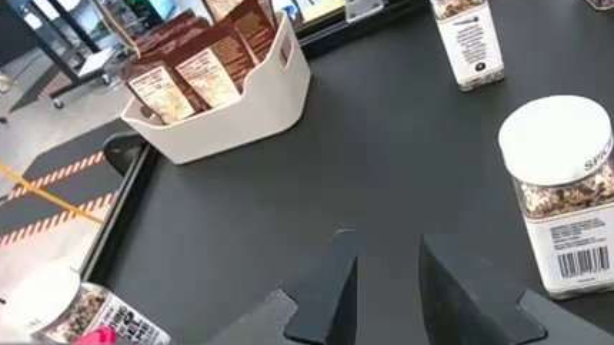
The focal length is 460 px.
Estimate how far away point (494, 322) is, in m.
0.07
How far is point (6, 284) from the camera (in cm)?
234.6
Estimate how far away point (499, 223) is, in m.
0.31
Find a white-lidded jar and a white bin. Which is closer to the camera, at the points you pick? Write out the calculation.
White-lidded jar: at (554, 133), depth ≈ 19.7 cm
White bin: at (237, 123), depth ≈ 49.3 cm
Compare the depths: 19.7 < 49.3
Answer: white-lidded jar
